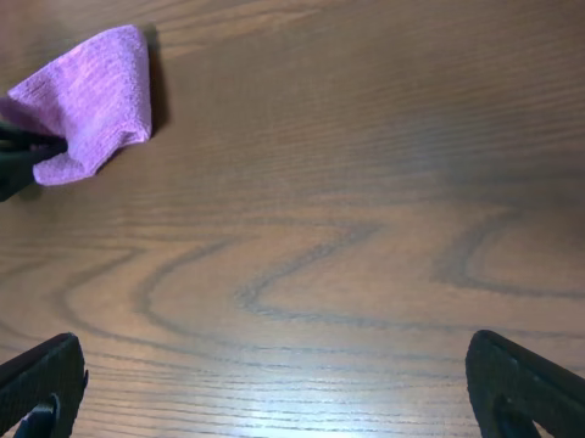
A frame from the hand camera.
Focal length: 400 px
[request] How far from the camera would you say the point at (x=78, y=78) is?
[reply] 13.8 in.
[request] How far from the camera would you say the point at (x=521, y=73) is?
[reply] 10.0 in.
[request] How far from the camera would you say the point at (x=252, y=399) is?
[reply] 10.6 in.
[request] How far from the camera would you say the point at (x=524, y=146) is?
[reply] 9.7 in.
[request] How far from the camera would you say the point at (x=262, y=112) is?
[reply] 12.3 in.
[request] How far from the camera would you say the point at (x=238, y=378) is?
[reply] 10.9 in.
